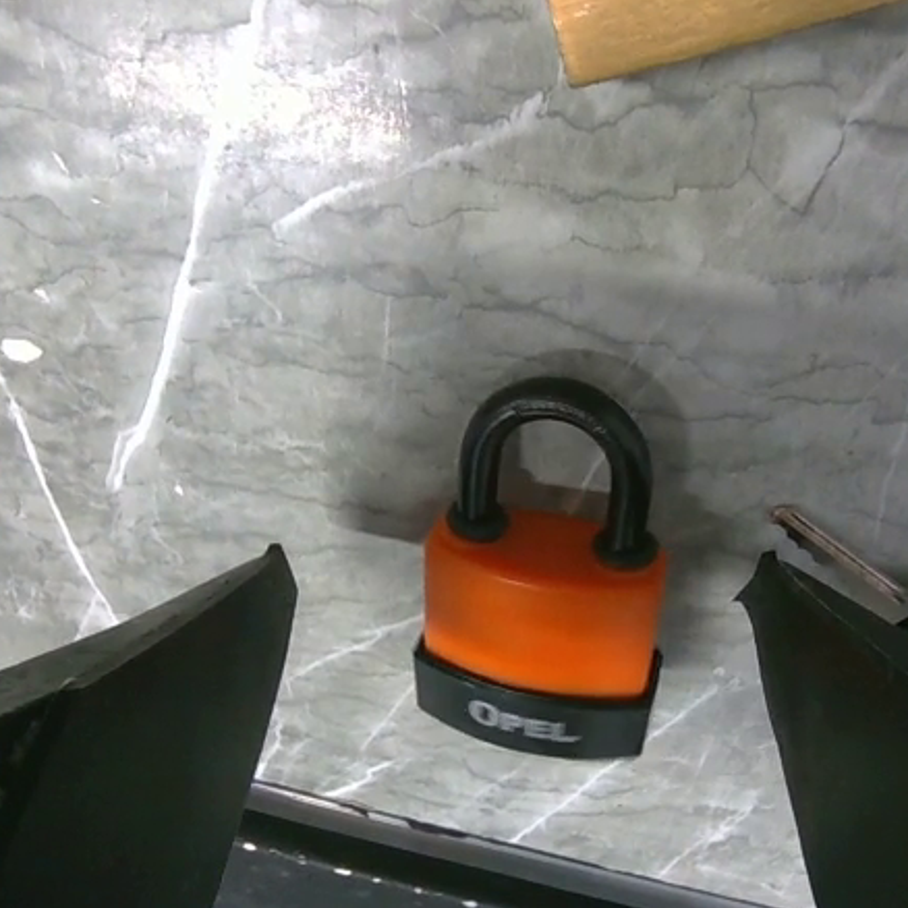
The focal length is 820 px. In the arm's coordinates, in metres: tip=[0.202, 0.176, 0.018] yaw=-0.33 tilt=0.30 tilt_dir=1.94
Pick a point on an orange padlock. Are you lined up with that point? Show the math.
Orange padlock: at (535, 658)
Going straight down, the gripper lands at: (518, 573)
Error right in the picture ≈ 0.006 m
Error up in the picture ≈ -0.006 m
Picture right, in the arm's axes = (cos(yaw), sin(yaw)) = (cos(-0.33), sin(-0.33)) = (0.946, -0.324)
Picture up, in the arm's axes = (-sin(yaw), cos(yaw)) = (0.324, 0.946)
Move = error right × picture right + error up × picture up = 0.006 × (0.946, -0.324) + (-0.006) × (0.324, 0.946) = (0.004, -0.008) m
New position = tip + move = (0.202, 0.176) + (0.004, -0.008) = (0.206, 0.168) m
Distance to move = √(0.004² + (-0.008)²) = 0.009 m
Lined up (within 0.02 m)? 0.009 < 0.02, so yes
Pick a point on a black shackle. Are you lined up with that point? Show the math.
Black shackle: at (544, 399)
Going straight down, the gripper lands at: (518, 573)
Error right in the picture ≈ 0.005 m
Error up in the picture ≈ 0.037 m
Picture right, in the arm's axes = (cos(yaw), sin(yaw)) = (cos(-0.33), sin(-0.33)) = (0.946, -0.324)
Picture up, in the arm's axes = (-sin(yaw), cos(yaw)) = (0.324, 0.946)
Move = error right × picture right + error up × picture up = 0.005 × (0.946, -0.324) + 0.037 × (0.324, 0.946) = (0.017, 0.033) m
New position = tip + move = (0.202, 0.176) + (0.017, 0.033) = (0.219, 0.209) m
Distance to move = √(0.017² + 0.033²) = 0.037 m
Lined up (within 0.02 m)? 0.037 ≥ 0.02, so no
